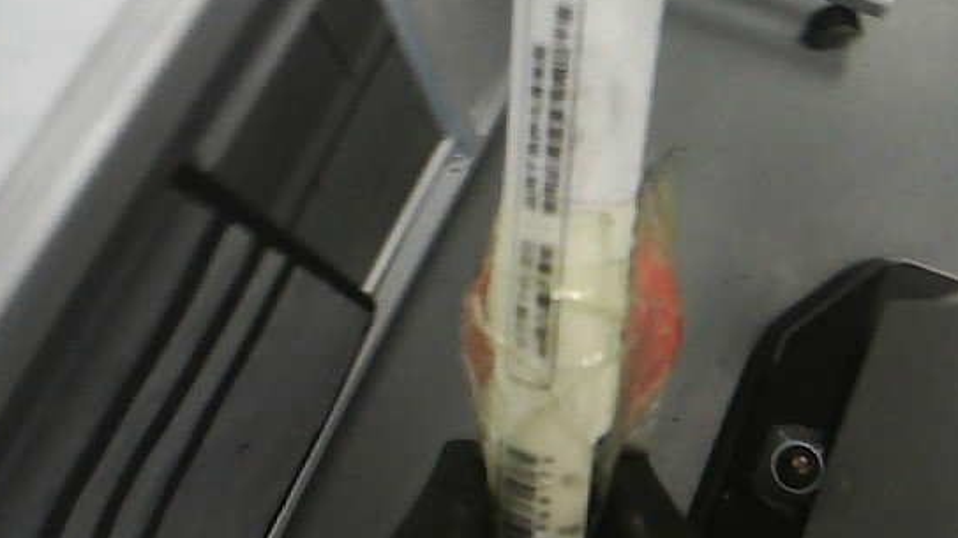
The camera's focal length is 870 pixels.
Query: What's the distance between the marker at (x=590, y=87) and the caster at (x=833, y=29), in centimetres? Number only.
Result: 109.2
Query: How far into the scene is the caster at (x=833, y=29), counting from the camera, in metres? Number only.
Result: 1.081
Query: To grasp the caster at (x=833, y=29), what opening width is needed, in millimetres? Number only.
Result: 68
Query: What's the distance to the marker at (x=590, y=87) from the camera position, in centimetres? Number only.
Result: 8.3
